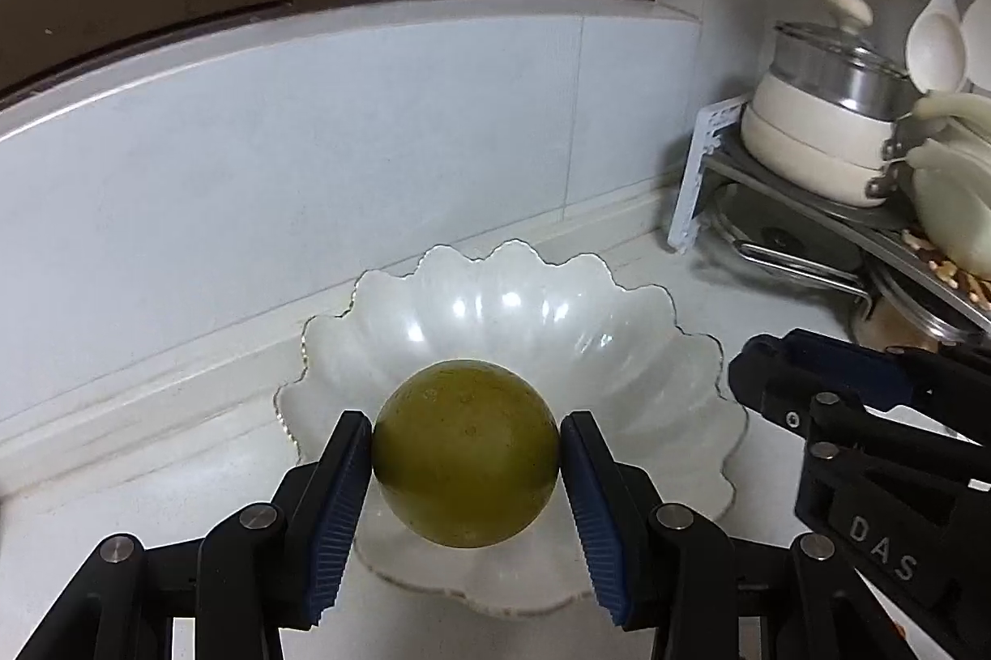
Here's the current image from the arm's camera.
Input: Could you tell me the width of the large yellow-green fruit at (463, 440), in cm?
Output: 4.3 centimeters
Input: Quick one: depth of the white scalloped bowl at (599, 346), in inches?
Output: 14.5 inches
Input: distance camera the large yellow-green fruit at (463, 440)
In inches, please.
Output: 3.9 inches
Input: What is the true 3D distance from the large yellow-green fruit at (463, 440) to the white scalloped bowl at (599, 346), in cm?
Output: 28.7 centimeters
